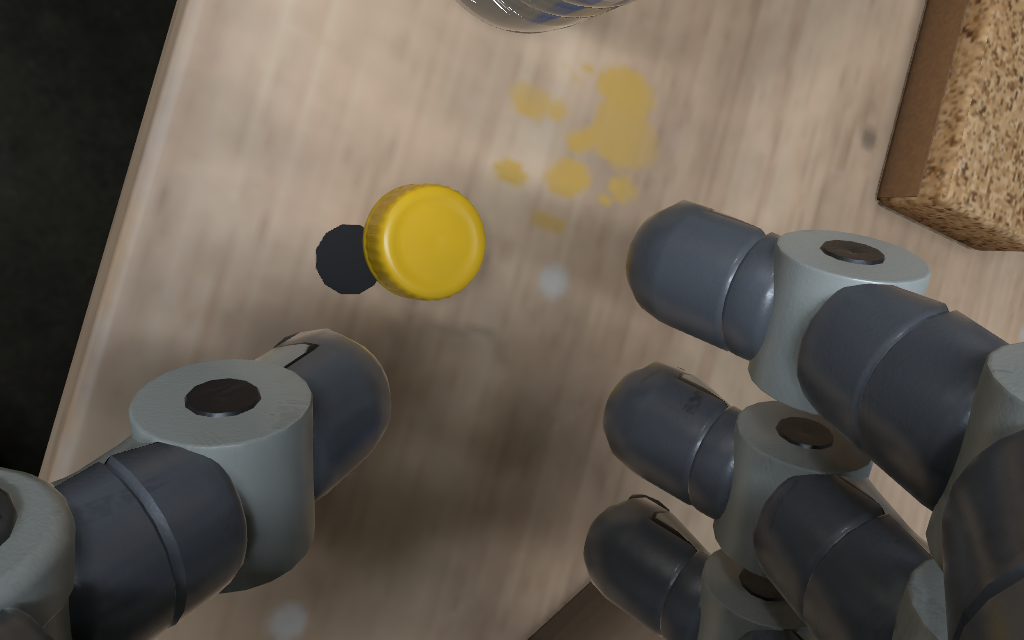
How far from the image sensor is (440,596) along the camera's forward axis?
251 millimetres

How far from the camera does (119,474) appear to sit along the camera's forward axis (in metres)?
0.11

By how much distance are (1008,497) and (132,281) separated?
0.616 ft

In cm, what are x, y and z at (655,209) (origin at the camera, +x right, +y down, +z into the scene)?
(4.5, -3.5, 27.4)

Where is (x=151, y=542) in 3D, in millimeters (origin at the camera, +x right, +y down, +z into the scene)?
(-44, 27, 107)

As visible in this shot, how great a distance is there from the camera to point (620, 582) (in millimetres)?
160

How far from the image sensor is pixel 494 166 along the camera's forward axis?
0.25 metres

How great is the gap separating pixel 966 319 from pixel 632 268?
52 mm

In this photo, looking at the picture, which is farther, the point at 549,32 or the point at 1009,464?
the point at 549,32

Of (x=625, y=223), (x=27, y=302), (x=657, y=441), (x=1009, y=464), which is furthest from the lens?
(x=27, y=302)

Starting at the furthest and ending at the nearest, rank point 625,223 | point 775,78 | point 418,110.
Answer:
point 775,78 → point 625,223 → point 418,110

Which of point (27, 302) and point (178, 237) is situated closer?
point (178, 237)

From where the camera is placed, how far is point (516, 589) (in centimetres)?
26.3

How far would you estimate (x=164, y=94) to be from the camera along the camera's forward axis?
20.6 centimetres

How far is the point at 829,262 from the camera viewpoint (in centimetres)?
11.9

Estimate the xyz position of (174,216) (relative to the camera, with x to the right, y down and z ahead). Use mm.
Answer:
(-81, -25, 208)

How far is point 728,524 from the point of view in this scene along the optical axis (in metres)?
0.14

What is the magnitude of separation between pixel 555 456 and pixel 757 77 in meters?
0.14

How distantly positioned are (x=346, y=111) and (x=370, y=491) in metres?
0.10

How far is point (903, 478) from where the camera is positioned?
10.2cm

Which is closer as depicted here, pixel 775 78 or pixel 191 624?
pixel 191 624

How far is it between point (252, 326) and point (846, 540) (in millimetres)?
154

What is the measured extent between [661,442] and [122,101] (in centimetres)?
100.6
